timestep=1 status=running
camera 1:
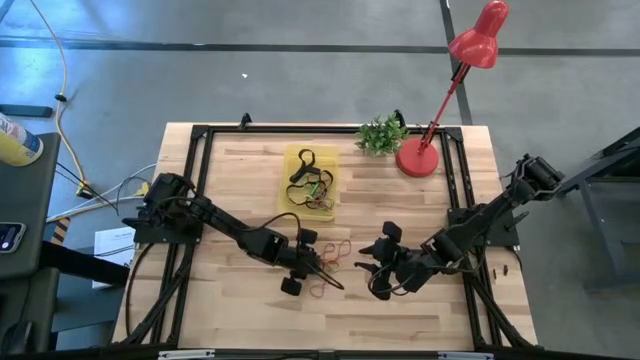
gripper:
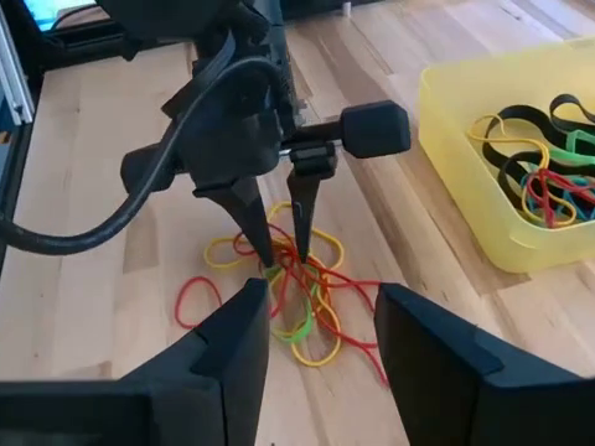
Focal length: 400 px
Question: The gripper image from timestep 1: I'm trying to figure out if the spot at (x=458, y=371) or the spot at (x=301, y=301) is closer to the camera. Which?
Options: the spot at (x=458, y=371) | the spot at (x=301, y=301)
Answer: the spot at (x=458, y=371)

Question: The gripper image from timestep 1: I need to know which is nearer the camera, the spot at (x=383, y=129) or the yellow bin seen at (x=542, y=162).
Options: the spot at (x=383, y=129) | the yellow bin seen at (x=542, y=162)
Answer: the spot at (x=383, y=129)

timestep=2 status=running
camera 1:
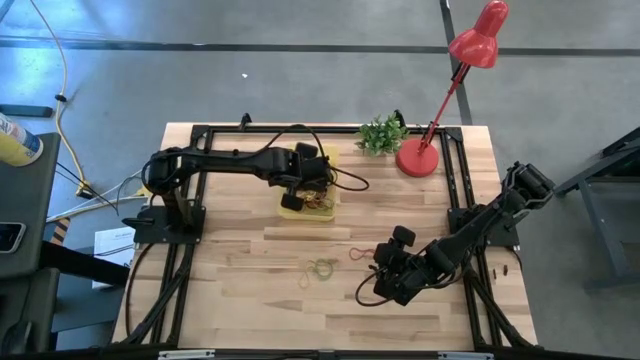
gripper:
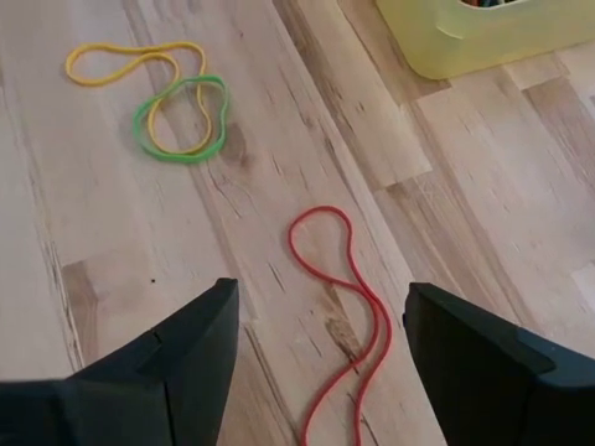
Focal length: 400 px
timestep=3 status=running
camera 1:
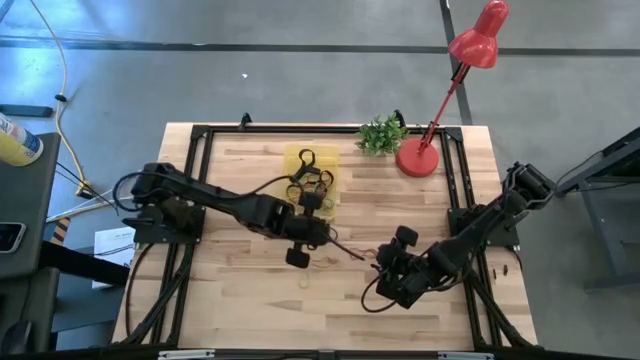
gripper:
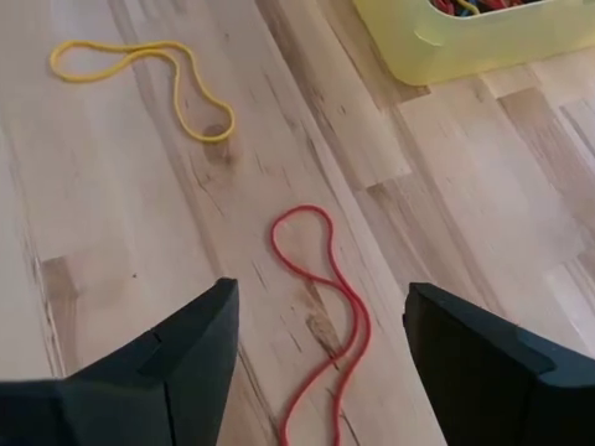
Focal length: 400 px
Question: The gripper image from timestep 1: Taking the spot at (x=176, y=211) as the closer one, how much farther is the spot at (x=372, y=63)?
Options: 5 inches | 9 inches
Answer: 5 inches

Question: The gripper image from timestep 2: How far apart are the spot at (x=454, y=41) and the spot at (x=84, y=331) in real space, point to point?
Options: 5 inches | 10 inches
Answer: 10 inches

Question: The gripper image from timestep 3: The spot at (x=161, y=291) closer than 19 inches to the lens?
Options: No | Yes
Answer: Yes

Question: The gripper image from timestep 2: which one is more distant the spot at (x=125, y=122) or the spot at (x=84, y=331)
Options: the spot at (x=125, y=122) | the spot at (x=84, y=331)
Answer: the spot at (x=125, y=122)

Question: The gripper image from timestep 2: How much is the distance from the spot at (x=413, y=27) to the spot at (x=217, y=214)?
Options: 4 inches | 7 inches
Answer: 7 inches

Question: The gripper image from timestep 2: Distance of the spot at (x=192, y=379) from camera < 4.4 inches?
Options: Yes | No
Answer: Yes

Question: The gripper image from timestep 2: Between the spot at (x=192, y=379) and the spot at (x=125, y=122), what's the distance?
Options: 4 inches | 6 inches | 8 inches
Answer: 8 inches

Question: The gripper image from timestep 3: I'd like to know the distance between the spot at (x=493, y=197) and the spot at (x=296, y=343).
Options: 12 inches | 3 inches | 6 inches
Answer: 6 inches

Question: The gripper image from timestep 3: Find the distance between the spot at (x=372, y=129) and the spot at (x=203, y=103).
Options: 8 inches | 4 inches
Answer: 4 inches

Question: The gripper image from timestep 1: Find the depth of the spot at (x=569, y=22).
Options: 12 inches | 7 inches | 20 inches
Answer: 20 inches

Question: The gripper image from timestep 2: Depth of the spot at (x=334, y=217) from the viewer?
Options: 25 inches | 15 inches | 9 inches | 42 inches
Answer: 9 inches

